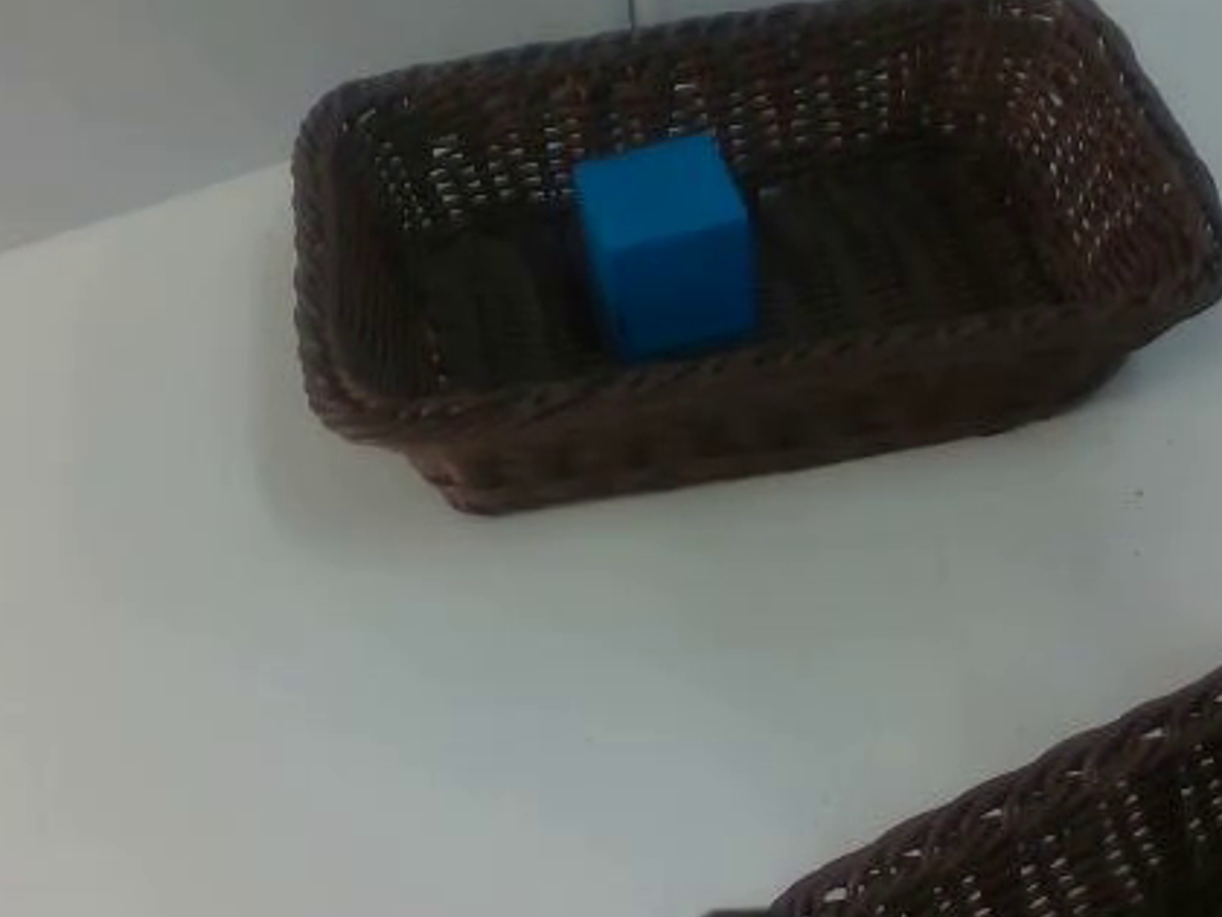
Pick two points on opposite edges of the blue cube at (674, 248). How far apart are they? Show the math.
Physical size ≈ 5.5 cm
Opposite edges: (589, 267), (751, 232)
Apparent size = √((751 − 589)² + (267 − 232)²) = 166 px
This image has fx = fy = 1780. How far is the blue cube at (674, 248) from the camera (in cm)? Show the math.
Depth = focal length × physical size / apparent size = 1780 × 5.5 / 166 = 59.0 cm
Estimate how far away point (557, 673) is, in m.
0.554
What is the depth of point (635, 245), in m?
0.581
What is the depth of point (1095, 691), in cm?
52.9
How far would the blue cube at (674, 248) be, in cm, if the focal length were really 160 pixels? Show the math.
Depth = focal length × physical size / apparent size = 160 × 5.5 / 166 = 5.3 cm
